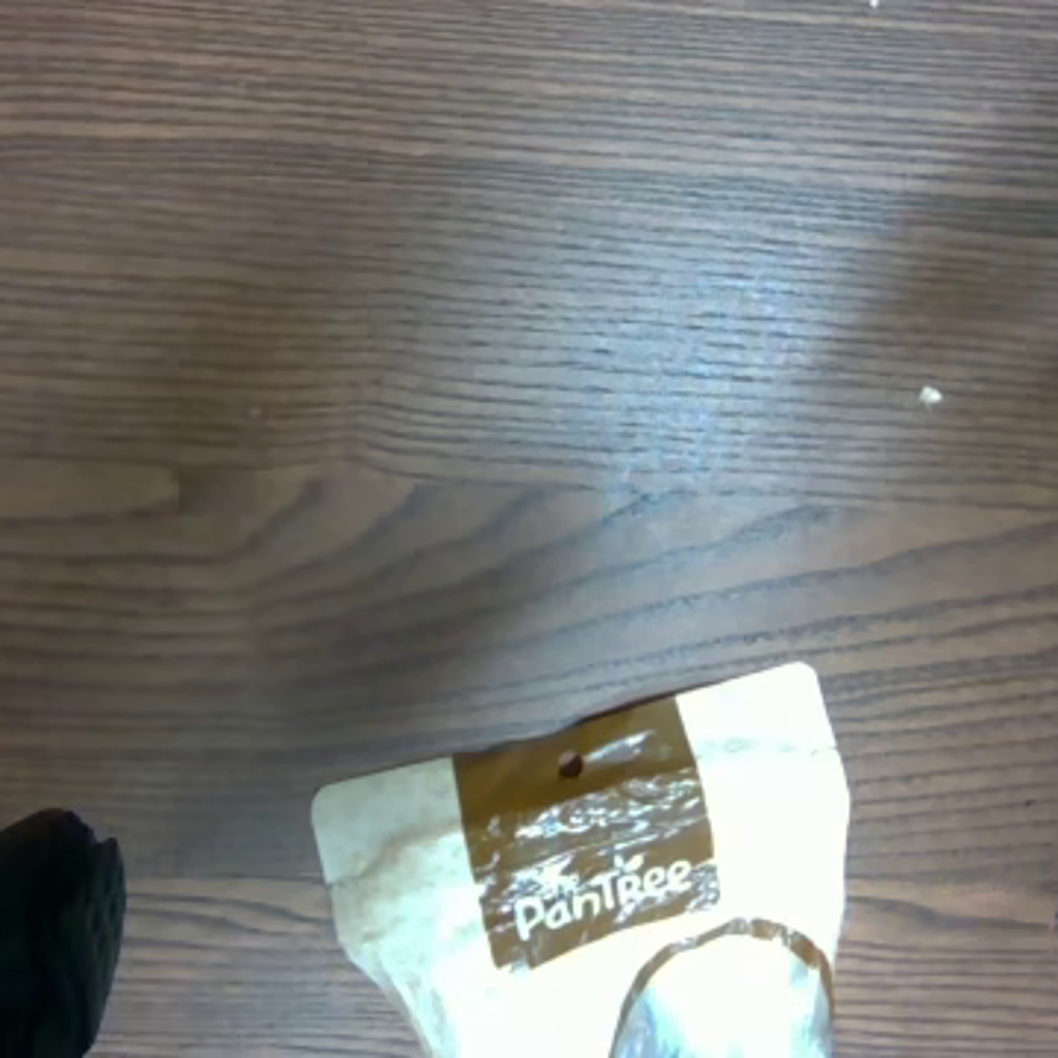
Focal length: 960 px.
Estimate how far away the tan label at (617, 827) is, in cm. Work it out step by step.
Physical span ≈ 6.8 cm
Endpoints: (474, 868), (703, 803)
Apparent span = sqrt((703 - 474)^2 + (868 - 803)^2) = 238 px
Depth = focal length * physical span / apparent span = 960 * 6.8 / 238 = 27.4 cm
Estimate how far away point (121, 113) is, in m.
0.252
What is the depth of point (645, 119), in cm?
26.3
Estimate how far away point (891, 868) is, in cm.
30.3
